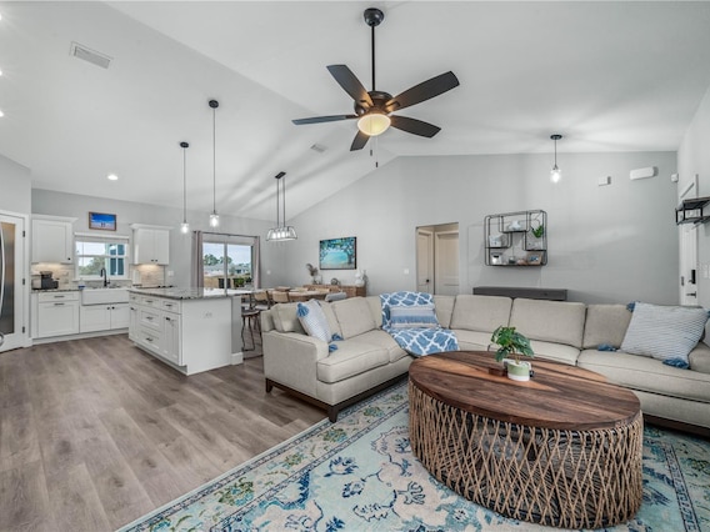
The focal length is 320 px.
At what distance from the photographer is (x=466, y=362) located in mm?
2488

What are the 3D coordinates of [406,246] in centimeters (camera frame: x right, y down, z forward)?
(106, -41, 672)

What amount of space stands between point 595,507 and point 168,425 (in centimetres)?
281

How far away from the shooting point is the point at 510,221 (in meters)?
5.48

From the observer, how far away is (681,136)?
3.75m

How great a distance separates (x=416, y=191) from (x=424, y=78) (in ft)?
11.2

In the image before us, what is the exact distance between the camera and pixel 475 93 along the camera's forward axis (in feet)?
10.9

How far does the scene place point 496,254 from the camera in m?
5.55

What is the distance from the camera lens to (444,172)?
20.2 feet

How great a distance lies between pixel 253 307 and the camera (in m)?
5.05

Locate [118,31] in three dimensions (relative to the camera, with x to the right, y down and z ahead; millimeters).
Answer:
(-2098, -2069, 2684)

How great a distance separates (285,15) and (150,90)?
2096mm

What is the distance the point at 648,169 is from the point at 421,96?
3.88 meters

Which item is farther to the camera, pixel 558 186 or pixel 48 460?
pixel 558 186

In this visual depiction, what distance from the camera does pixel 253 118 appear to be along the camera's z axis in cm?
439

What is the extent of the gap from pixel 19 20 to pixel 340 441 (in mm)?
4233

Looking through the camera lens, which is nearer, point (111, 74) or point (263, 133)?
point (111, 74)

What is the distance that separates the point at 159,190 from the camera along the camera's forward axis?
6109 millimetres

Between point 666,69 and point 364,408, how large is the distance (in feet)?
11.8

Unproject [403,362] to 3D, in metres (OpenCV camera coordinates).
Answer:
(0.49, 1.01, 3.35)

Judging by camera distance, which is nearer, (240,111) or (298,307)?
(298,307)

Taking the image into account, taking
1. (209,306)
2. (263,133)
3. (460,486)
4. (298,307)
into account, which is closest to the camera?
(460,486)

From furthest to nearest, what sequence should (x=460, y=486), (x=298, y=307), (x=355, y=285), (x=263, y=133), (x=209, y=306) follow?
(x=355, y=285)
(x=263, y=133)
(x=209, y=306)
(x=298, y=307)
(x=460, y=486)
